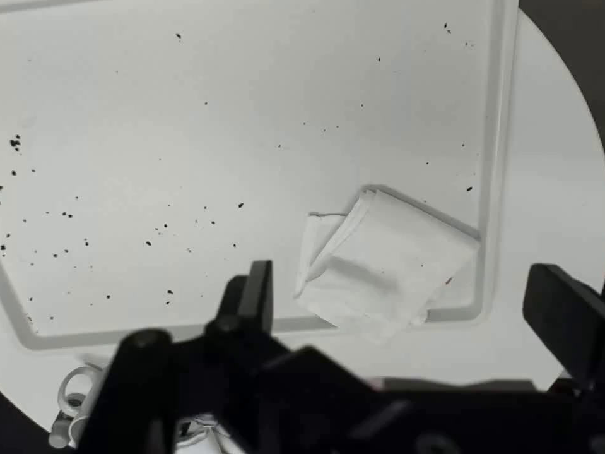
Edge to edge, the white towel at (381, 257) spans 18.4 centimetres.
The white towel at (381, 257) is at a depth of 57.1 centimetres.
